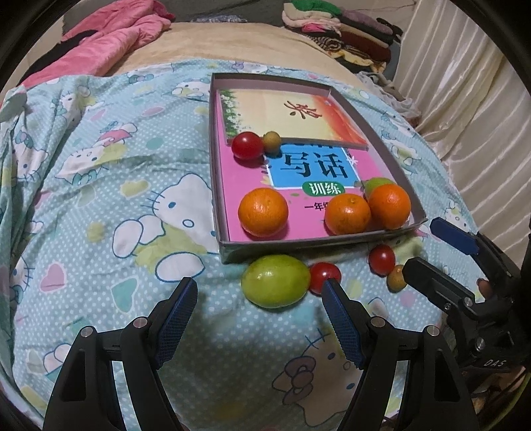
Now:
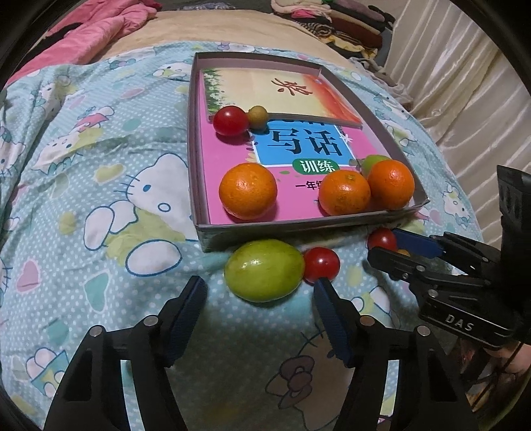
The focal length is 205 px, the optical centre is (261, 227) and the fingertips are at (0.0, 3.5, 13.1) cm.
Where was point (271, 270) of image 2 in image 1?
[282, 281]
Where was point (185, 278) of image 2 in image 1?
[207, 284]
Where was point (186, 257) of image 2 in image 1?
[208, 267]
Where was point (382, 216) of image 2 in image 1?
[382, 235]
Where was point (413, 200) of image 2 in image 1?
[413, 219]
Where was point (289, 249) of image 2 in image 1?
[297, 263]
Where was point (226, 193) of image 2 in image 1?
[244, 214]
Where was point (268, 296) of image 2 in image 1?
[278, 303]
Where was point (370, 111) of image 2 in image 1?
[376, 133]
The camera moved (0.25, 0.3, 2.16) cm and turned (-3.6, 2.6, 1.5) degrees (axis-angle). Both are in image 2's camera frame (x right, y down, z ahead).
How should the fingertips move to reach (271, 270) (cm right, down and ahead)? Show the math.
In image 1: (282, 281)
Lens distortion: small
Corrected for the turn = (282, 281) rotated by (3.6, -2.6, -1.5) degrees = (274, 267)
Disparity in x = 274 − 271 = 3 px, too small to triangulate
Estimated depth ≈ 11.1 cm
Right of the camera = (x − centre x) × depth ÷ focal length = (271 − 261) × 11.1 ÷ 205 = 0.5 cm
Down from the camera = (y − centre y) × depth ÷ focal length = (270 − 227) × 11.1 ÷ 205 = 2.3 cm
From the fingertips = (right, down, depth) − fingertips = (0.5, 2.3, 11.1) − (0.0, 3.5, 13.1) = (0.5, -1.2, -2.0) cm
Between the fingers? maybe
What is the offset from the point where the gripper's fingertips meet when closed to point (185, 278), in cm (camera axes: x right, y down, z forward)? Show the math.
In image 1: (207, 284)
Lens distortion: too large to triangulate
Estimated depth ≈ 11.2 cm
Right of the camera ≈ -4.5 cm
Down from the camera ≈ 3.0 cm
From the fingertips = (right, down, depth) − fingertips = (-4.5, 3.0, 11.2) − (0.0, 3.5, 13.1) = (-4.5, -0.5, -1.9) cm
Between the fingers? maybe
